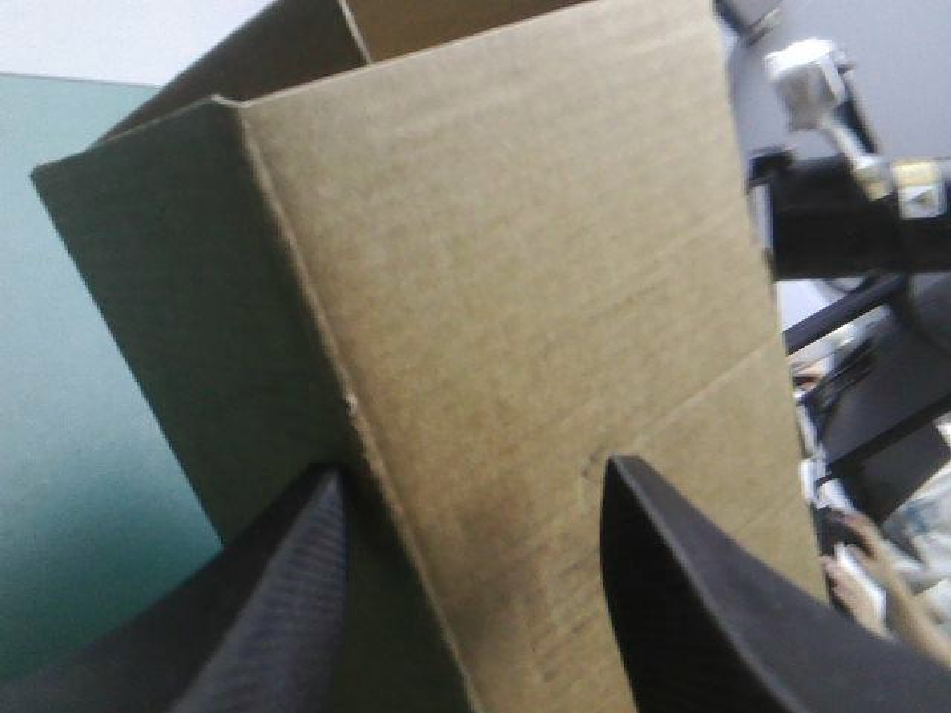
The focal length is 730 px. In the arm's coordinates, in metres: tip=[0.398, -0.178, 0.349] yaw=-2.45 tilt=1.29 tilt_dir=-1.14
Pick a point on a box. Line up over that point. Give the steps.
Box: pixel (520, 297)
Where the gripper would land: (473, 516)
Offset right in the picture ≈ -0.008 m (as if seen from straight overhead; perspective puts the point's pixel right of the landing spot)
Offset up in the picture ≈ 0.028 m
Picture right, in the arm's axes = (cos(yaw), sin(yaw)) = (cos(-2.45), sin(-2.45)) = (-0.770, -0.638)
Picture up, in the arm's axes = (-sin(yaw), cos(yaw)) = (0.638, -0.770)
Move = offset right × picture right + offset up × picture up = -0.008 × (-0.770, -0.638) + 0.028 × (0.638, -0.770) = (0.024, -0.016) m
Target = tip + move = (0.398, -0.178) + (0.024, -0.016) = (0.422, -0.194) m
Distance to move = √(0.024² + (-0.016)²) = 0.029 m
Lined up before moving (within 0.02 m)? 0.029 ≥ 0.02, so no
